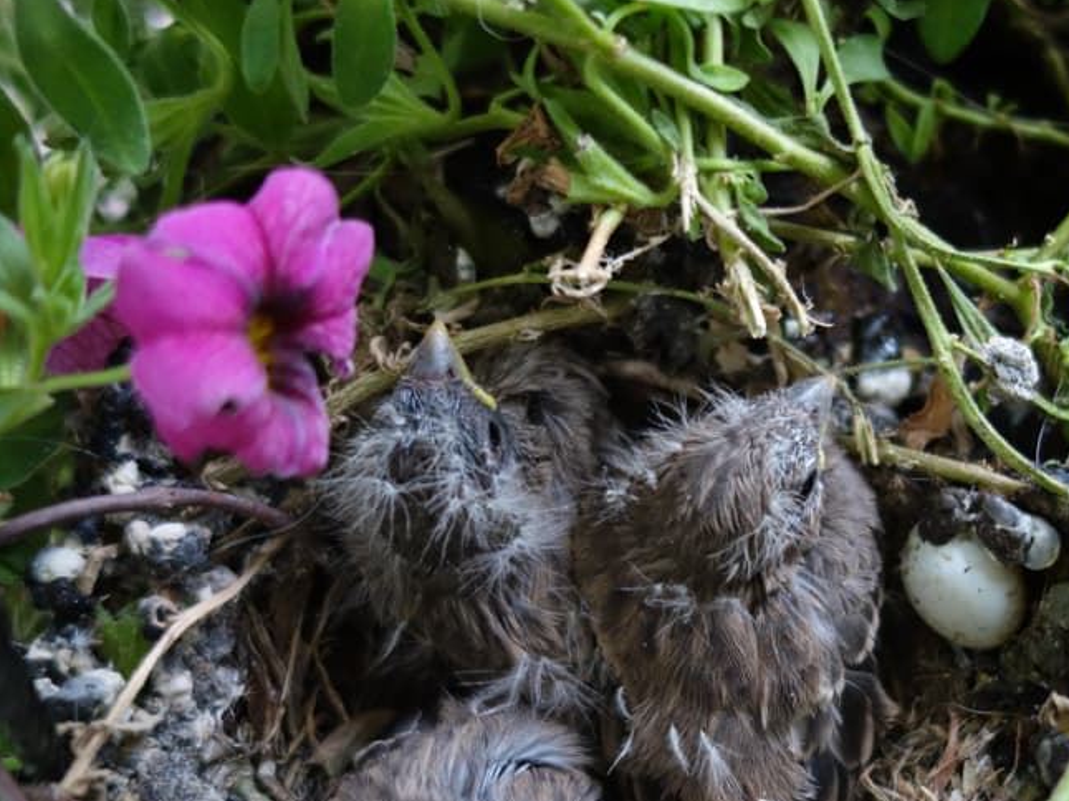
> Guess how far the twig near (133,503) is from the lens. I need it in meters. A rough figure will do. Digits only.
0.20
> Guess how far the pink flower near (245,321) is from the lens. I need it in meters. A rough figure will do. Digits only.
0.19
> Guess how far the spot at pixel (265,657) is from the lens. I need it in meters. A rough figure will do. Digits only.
0.24
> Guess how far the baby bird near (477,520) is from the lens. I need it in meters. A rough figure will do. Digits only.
0.23
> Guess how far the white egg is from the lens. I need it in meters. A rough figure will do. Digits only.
0.23
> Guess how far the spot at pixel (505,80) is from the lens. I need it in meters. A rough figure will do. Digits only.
0.24
